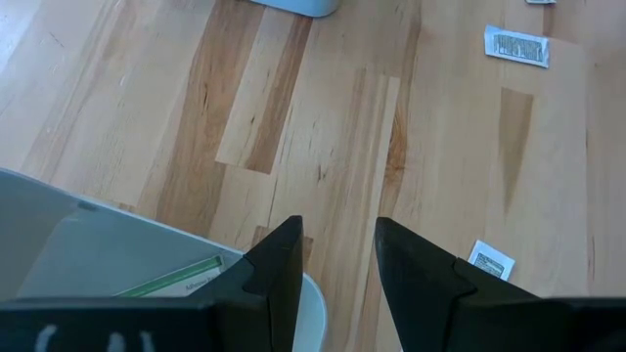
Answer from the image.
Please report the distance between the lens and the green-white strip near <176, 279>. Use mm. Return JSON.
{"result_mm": 219}
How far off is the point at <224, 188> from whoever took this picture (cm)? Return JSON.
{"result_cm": 24.0}
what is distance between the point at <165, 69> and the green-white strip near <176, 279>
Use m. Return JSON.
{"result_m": 0.167}
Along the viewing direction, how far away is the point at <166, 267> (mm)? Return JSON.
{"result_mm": 220}
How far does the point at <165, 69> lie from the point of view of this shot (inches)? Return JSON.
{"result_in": 10.2}
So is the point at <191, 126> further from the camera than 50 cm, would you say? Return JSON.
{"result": false}
